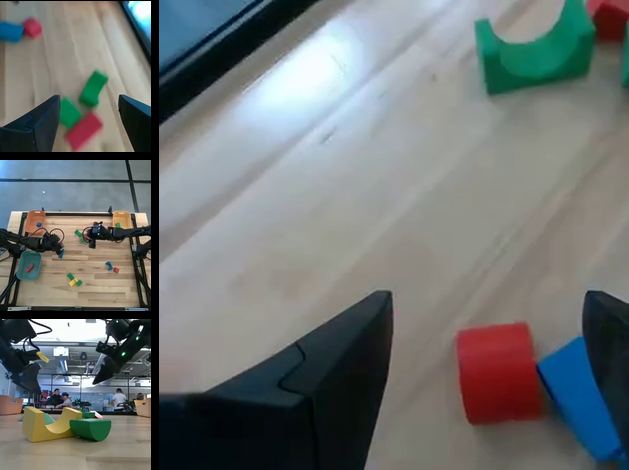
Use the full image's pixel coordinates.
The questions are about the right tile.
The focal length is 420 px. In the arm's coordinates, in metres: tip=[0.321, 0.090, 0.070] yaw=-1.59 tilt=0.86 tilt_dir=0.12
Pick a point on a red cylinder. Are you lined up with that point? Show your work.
Red cylinder: at (493, 373)
Spot straight below the gripper: (506, 363)
Gap right in the picture ~ -0.005 m
Gap up in the picture ~ -0.003 m
Picture right, in the arm's axes = (cos(yaw), sin(yaw)) = (cos(-1.59), sin(-1.59)) = (-0.019, -1.000)
Picture up, in the arm's axes = (-sin(yaw), cos(yaw)) = (1.000, -0.019)
Move = gap right * picture right + gap up * picture up = -0.005 * (-0.019, -1.000) + (-0.003) * (1.000, -0.019) = (-0.003, 0.005) m
Target = tip + move = (0.321, 0.090) + (-0.003, 0.005) = (0.318, 0.095) m
Length of the move = sqrt((-0.003)**2 + 0.005**2) = 0.006 m
Lined up (within 0.02 m)? 0.006 < 0.02, so yes
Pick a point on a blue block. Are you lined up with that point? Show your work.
Blue block: at (579, 395)
Spot straight below the gripper: (506, 363)
Gap right in the picture ~ 0.026 m
Gap up in the picture ~ -0.012 m
Picture right, in the arm's axes = (cos(yaw), sin(yaw)) = (cos(-1.59), sin(-1.59)) = (-0.019, -1.000)
Picture up, in the arm's axes = (-sin(yaw), cos(yaw)) = (1.000, -0.019)
Move = gap right * picture right + gap up * picture up = 0.026 * (-0.019, -1.000) + (-0.012) * (1.000, -0.019) = (-0.012, -0.026) m
Target = tip + move = (0.321, 0.090) + (-0.012, -0.026) = (0.309, 0.064) m
Length of the move = sqrt((-0.012)**2 + (-0.026)**2) = 0.029 m
Lined up (within 0.02 m)? 0.029 >= 0.02, so no
